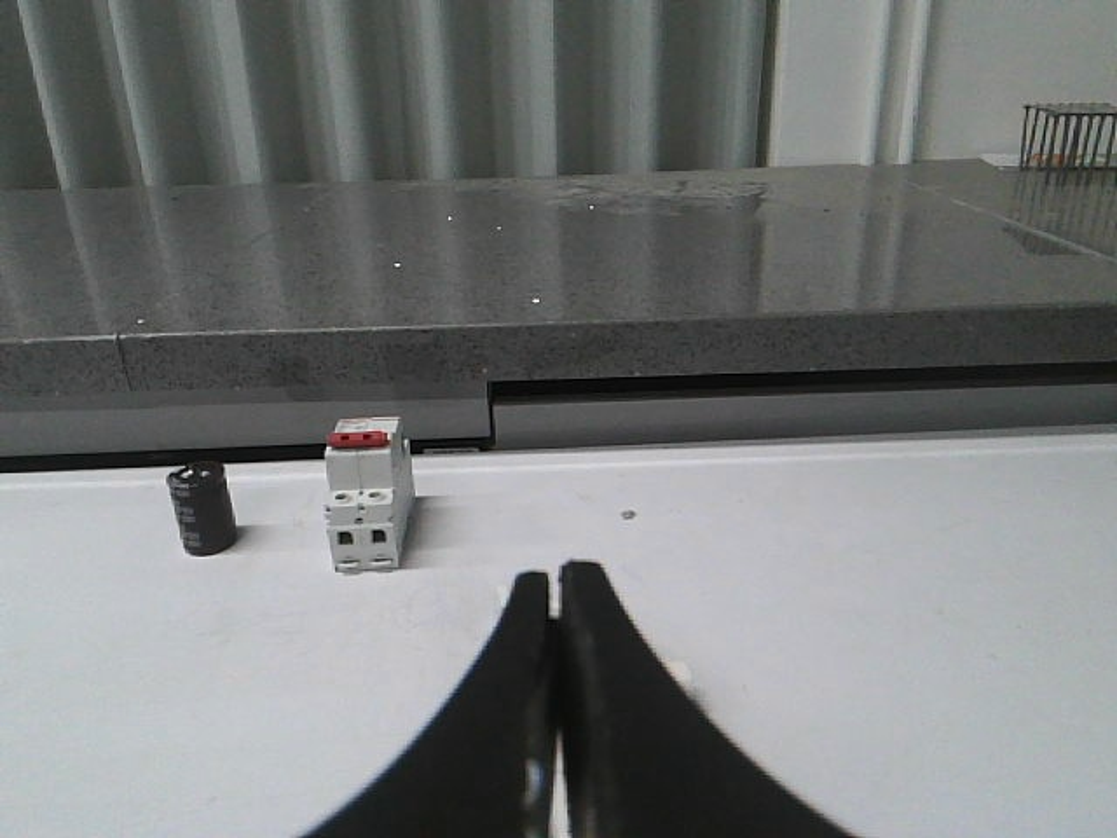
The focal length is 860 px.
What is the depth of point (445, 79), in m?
1.07
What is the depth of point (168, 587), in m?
0.46
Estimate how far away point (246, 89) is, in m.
1.06
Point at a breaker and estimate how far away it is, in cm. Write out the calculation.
Position in the image: (370, 501)
Opposite edges: (369, 418), (369, 570)
Size in pixels = 570 − 418 = 152 px
Actual size ≈ 8.3 cm
Distance from the camera = focal length × actual size ÷ size in pixels = 860 × 8.3 ÷ 152 = 47.0 cm
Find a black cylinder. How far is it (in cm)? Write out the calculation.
Position in the image: (199, 489)
Opposite edges: (193, 463), (212, 553)
Size in pixels = √((212 − 193)² + (553 − 463)²) = 92 px
Actual size ≈ 5.2 cm
Distance from the camera = focal length × actual size ÷ size in pixels = 860 × 5.2 ÷ 92 = 48.6 cm
